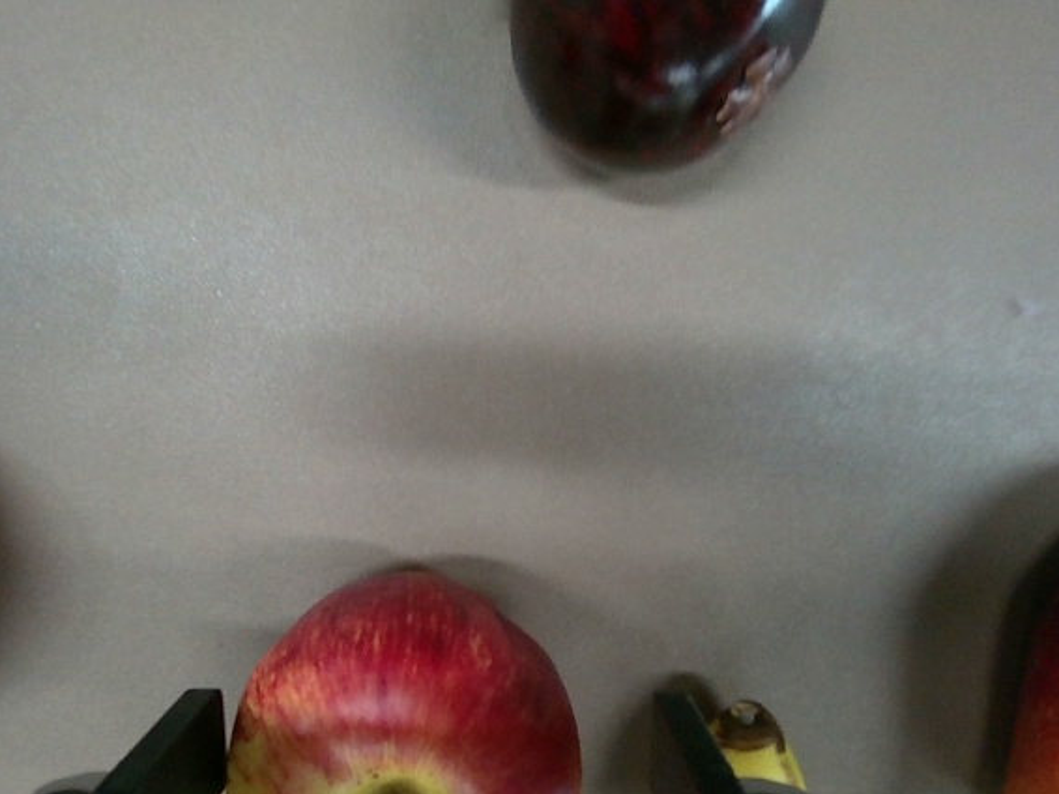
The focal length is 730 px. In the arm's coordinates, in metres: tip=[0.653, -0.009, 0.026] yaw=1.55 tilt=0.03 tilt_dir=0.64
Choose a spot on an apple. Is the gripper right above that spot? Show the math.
Apple: pixel (406, 740)
Where the gripper would land: (437, 731)
Error right in the picture ≈ -0.004 m
Error up in the picture ≈ 0.015 m
Picture right, in the arm's axes = (cos(yaw), sin(yaw)) = (cos(1.55), sin(1.55)) = (0.021, 1.000)
Picture up, in the arm's axes = (-sin(yaw), cos(yaw)) = (-1.000, 0.021)
Move = error right × picture right + error up × picture up = -0.004 × (0.021, 1.000) + 0.015 × (-1.000, 0.021) = (-0.015, -0.004) m
Goal = tip + move = (0.653, -0.009) + (-0.015, -0.004) = (0.638, -0.013) m
Length of the move = √((-0.015)² + (-0.004)²) = 0.016 m
Lined up (within 0.02 m)? 0.016 < 0.02, so yes
